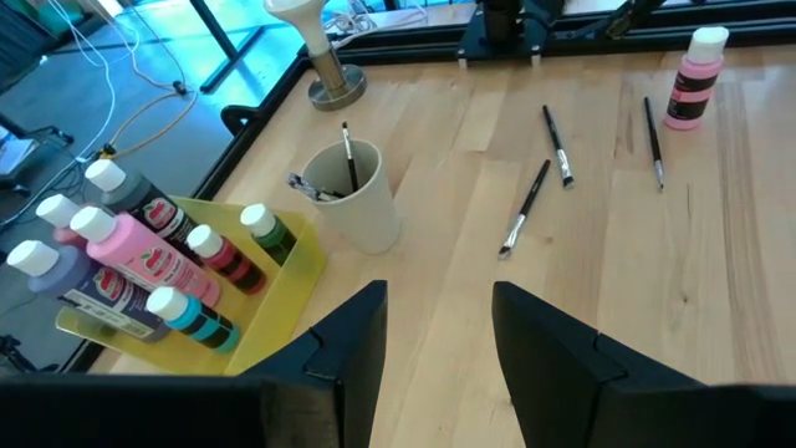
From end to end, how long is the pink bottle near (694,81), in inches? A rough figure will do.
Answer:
4 inches
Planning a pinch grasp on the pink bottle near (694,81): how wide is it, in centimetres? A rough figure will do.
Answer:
3 centimetres
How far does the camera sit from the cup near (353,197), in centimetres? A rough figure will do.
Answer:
36 centimetres
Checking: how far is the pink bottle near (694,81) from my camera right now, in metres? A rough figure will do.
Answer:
0.39 metres
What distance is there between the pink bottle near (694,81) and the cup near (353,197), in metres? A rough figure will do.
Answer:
0.35 metres
